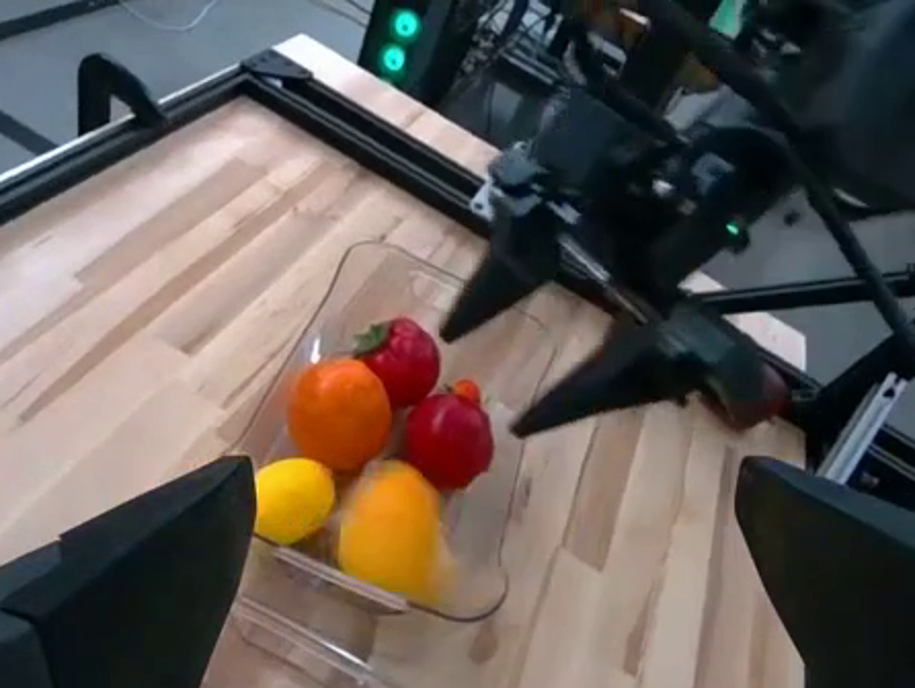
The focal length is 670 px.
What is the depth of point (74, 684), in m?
0.06
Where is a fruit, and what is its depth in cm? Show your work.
Pixel: (390, 528)
Edges: (377, 586), (422, 478)
Span in pixels = sqrt((422 - 377)^2 + (586 - 478)^2) = 117 px
Actual span: about 7.0 cm
Depth = focal length * actual span / span in pixels = 670 * 7.0 / 117 = 40.1 cm
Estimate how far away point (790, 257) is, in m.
2.90
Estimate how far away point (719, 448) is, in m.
0.66
